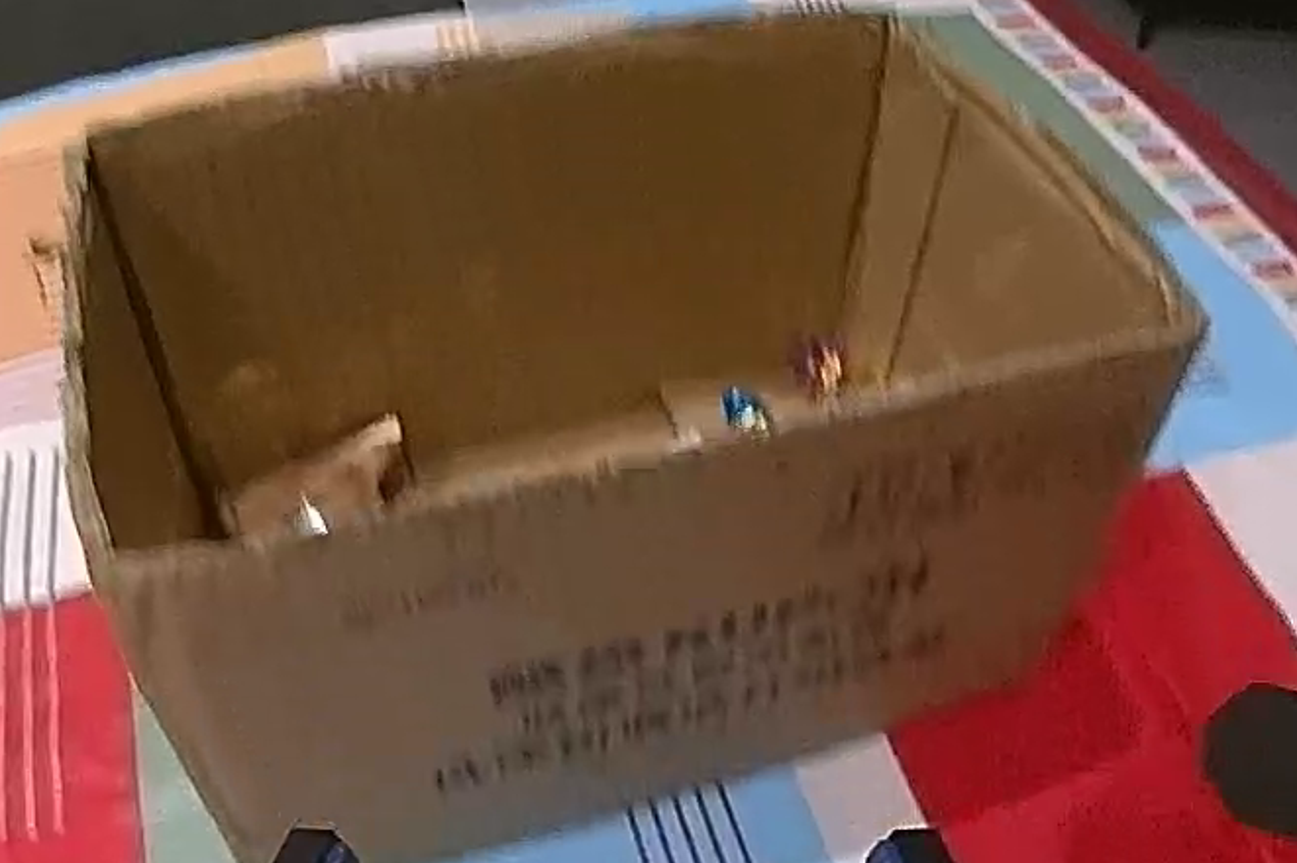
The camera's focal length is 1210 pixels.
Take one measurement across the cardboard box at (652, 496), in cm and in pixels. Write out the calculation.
Physical span ~ 20.0 cm
Edges: (573, 42), (702, 780)
Apparent span = sqrt((702 - 573)**2 + (780 - 42)**2) = 749 px
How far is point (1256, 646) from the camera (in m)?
0.367
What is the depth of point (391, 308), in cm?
34.5
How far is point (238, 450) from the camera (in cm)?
36.5
